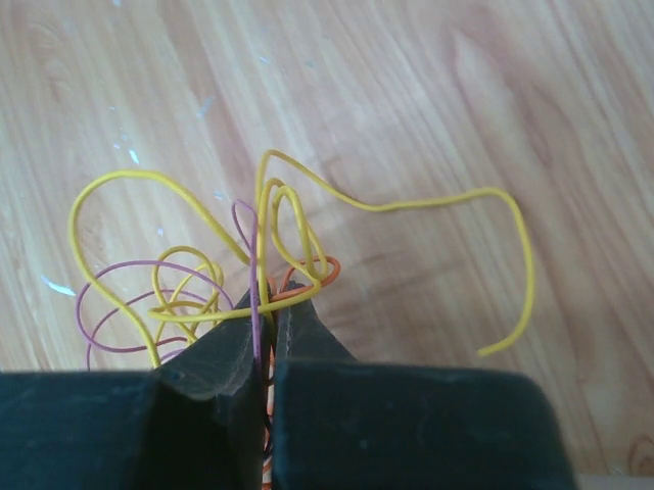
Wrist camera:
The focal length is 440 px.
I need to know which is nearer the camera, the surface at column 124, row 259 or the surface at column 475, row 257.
surface at column 475, row 257
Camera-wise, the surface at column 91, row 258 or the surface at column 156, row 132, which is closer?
surface at column 156, row 132
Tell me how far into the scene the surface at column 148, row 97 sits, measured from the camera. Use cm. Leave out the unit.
19
